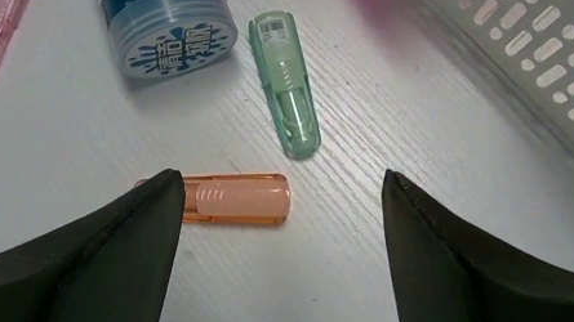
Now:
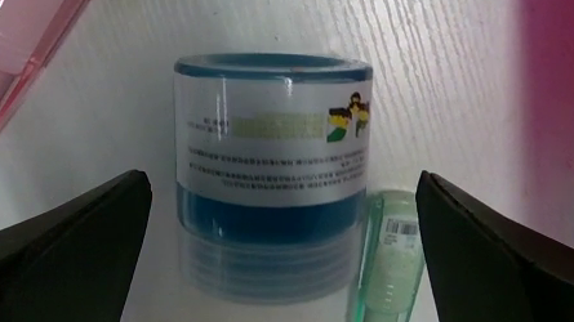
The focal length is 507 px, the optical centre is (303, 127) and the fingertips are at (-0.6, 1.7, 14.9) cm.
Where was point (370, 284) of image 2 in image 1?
[270, 75]
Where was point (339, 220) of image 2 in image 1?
out of view
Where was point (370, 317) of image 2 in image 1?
[283, 98]
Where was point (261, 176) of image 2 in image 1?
out of view
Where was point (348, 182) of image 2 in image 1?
out of view
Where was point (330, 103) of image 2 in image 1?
out of view
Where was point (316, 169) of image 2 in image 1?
out of view
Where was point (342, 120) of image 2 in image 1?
out of view
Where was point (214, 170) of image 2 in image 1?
out of view
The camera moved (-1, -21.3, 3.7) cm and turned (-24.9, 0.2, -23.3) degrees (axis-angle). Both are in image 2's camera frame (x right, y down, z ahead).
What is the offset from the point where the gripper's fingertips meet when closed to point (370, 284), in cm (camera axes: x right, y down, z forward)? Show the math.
Match in image 1: (270, 75)
Lens distortion: small
Corrected for the turn = (270, 75) rotated by (24.9, -0.2, 23.3) degrees = (340, -179)
Disparity in y = -179 - 284 = -463 px
Pixels from centre = -179 - 127 = -306 px
Depth = (focal length × move down - pixels from centre × move ahead) / disparity = (507 × (-21.3) - (-306) × 3.7) / (-463) = (-10799.1 - (-1132.2)) / (-463) = -9666.9 / (-463) = 20.9 cm
Right of the camera = (x - centre x) × depth / focal length = (370 - 303) × 20.9 / 507 = 2.8 cm
Down from the camera = (y - centre y) × depth / focal length = (284 - 127) × 20.9 / 507 = 6.5 cm
Offset = (right, down, depth) - fingertips = (2.8, 6.5, 20.9) - (-0.6, 1.7, 14.9) = (3.4, 4.8, 6.0) cm
Between the fingers? no
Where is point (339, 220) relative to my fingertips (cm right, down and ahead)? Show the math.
Match in image 1: out of view, so can't triangulate
Depth ≈ 15.7 cm
Right of the camera = (x - centre x) × depth / focal length = (339 - 303) × 15.7 / 507 = 1.1 cm
Down from the camera = (y - centre y) × depth / focal length = (220 - 127) × 15.7 / 507 = 2.9 cm
Offset = (right, down, depth) - fingertips = (1.1, 2.9, 15.7) - (-0.6, 1.7, 14.9) = (1.7, 1.2, 0.8) cm
Between the fingers? maybe
